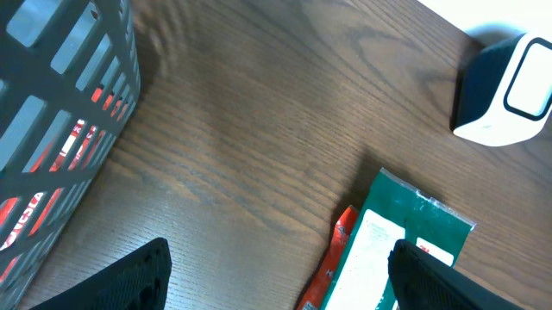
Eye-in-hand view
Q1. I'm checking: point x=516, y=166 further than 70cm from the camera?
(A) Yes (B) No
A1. B

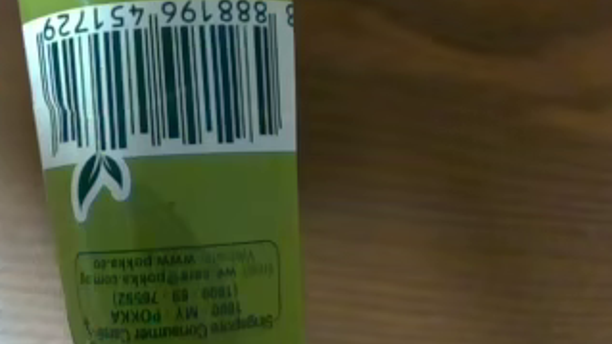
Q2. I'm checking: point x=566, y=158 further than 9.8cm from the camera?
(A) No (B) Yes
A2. B

